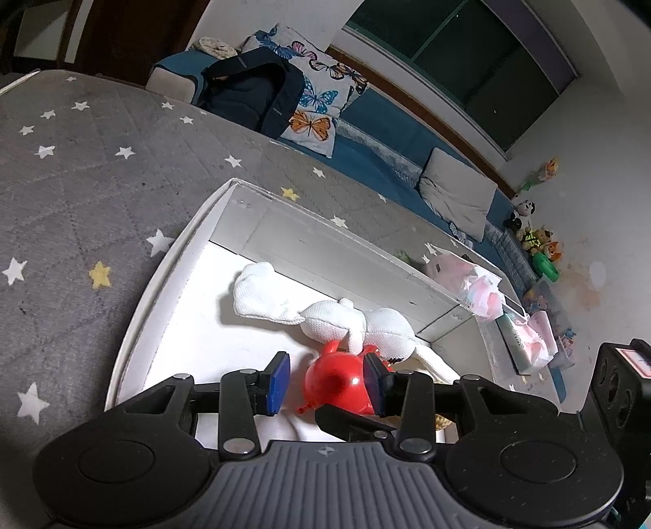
Is the red toy near (338, 381) nearer to the point the photo was taken from than the spot at pixel (297, 85)?
1: Yes
2: No
Answer: 1: Yes
Report the point-to-point distance between the spot at pixel (261, 388) and the red toy near (338, 381).
1: 1.8 inches
2: 3.0 inches
Answer: 2: 3.0 inches
Between the spot at pixel (100, 302) and the spot at pixel (318, 72), how far is it?
1: 173.2 inches
2: 100.3 inches
3: 58.1 inches
Answer: 3: 58.1 inches
Which is the closer of the two, the spot at pixel (261, 388) or the spot at pixel (318, 72)?
1: the spot at pixel (318, 72)
2: the spot at pixel (261, 388)
Answer: 2: the spot at pixel (261, 388)
